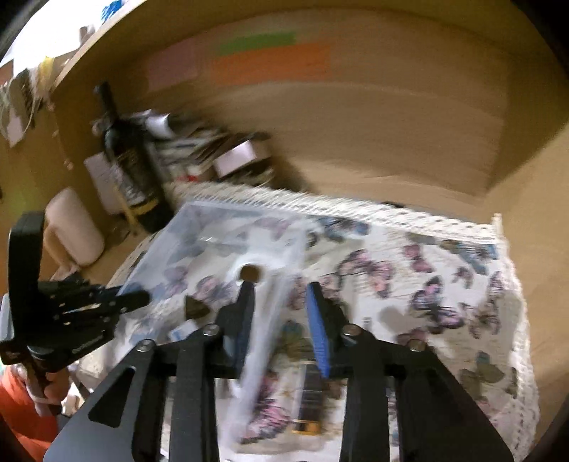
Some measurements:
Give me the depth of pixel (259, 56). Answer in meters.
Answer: 0.268 m
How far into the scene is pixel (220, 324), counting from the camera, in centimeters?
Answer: 8.3 cm
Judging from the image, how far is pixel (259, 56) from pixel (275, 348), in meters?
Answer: 0.412 m
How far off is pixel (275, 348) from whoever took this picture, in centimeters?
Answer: 20.3 cm
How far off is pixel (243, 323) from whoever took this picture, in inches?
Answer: 3.3 in
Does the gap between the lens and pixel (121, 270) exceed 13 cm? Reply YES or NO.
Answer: YES
